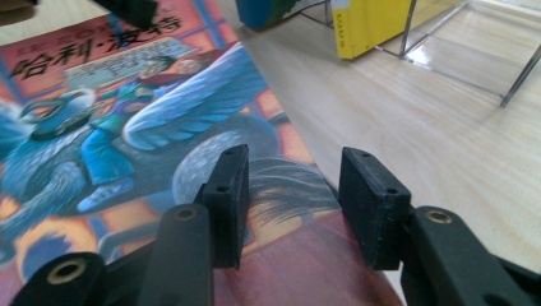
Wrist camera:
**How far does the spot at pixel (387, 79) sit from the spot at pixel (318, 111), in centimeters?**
Approximately 6.2 cm.

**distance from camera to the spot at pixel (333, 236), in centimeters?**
Approximately 8.3 cm.

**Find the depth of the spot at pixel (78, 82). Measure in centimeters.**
Approximately 15.4 cm.

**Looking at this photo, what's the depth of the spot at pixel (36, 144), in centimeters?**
Approximately 12.0 cm.

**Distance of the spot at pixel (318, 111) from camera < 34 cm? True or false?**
True.

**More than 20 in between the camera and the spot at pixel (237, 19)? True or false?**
False.

